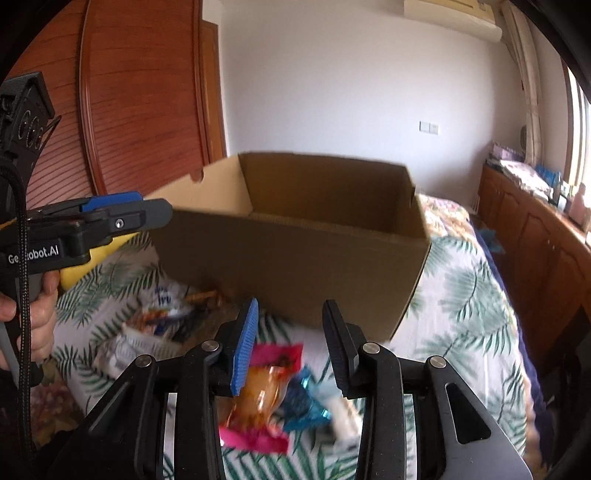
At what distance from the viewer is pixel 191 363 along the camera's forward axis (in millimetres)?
64

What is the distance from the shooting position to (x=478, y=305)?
216 mm

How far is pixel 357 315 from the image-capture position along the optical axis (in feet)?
0.621

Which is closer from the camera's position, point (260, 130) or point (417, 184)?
point (417, 184)

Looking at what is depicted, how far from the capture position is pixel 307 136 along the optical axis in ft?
6.150

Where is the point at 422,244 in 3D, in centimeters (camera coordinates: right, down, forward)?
(8.7, 0.0, 13.2)

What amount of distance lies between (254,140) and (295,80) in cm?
72.2

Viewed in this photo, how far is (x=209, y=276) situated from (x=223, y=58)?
94.45 inches

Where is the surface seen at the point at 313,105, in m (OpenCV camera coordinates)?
(0.205, -1.207, 1.696)

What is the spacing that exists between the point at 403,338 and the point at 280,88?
2118 mm

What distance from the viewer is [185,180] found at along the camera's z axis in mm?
298

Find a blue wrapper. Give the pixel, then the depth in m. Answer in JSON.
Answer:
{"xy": [303, 406], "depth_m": 0.139}

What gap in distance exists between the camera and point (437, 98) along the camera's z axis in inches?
50.07

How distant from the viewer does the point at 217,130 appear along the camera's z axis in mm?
1959

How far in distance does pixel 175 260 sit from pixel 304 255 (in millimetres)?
174

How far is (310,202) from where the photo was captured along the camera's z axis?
1.311 ft

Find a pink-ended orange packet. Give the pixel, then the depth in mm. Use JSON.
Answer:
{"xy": [258, 402], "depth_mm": 134}

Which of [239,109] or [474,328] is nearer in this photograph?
[474,328]

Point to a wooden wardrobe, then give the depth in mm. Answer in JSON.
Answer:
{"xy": [140, 110], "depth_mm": 707}

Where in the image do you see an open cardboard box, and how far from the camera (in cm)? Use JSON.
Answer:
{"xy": [295, 258], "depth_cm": 17.6}

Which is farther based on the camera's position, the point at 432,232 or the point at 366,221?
the point at 432,232
